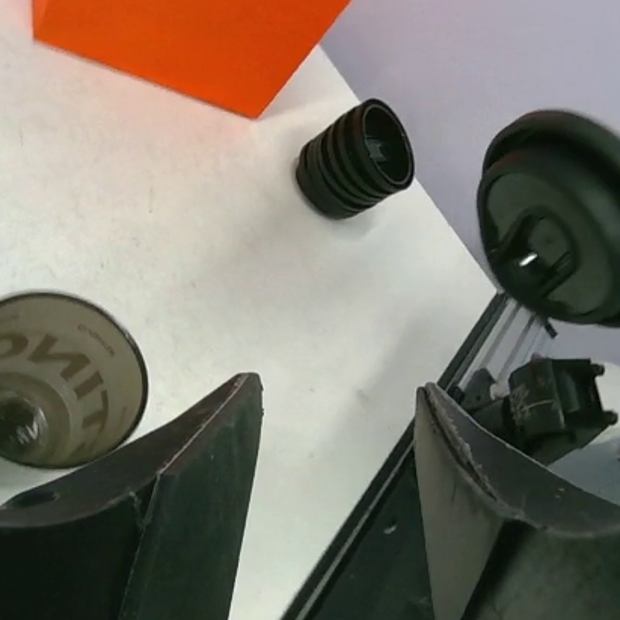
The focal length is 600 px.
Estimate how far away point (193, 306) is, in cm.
46.0
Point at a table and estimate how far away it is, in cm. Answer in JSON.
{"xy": [269, 310], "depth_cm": 51.1}
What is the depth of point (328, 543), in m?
0.456
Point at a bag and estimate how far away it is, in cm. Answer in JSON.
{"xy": [193, 15], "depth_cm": 47.4}
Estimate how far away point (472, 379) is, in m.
0.671
